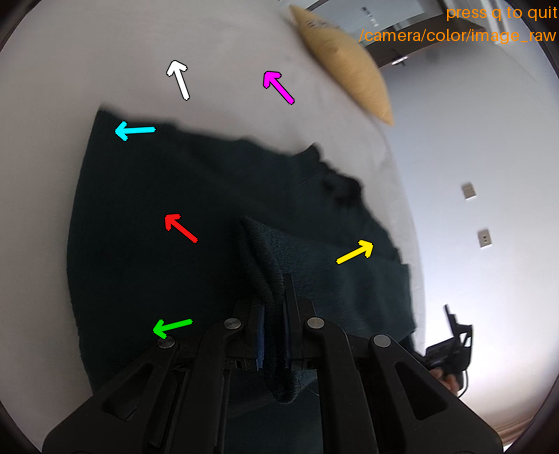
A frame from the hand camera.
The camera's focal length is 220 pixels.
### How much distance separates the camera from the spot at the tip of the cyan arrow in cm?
8.9cm

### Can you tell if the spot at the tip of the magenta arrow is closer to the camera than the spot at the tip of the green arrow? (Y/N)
N

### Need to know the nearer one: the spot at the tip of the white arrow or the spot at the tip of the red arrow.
The spot at the tip of the red arrow

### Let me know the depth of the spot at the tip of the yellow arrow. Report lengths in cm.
28.1cm

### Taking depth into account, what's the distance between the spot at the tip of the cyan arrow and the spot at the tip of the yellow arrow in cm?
30.4cm

